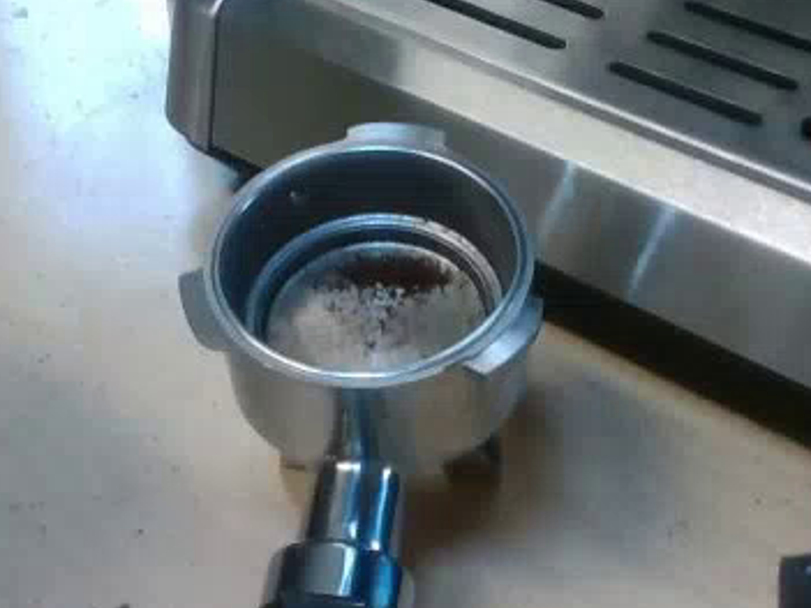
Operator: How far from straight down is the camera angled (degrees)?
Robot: 47
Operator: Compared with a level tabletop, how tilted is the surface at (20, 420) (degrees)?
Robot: 0
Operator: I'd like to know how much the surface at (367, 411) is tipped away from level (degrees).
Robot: 87
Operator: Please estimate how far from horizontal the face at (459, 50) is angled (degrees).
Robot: 5
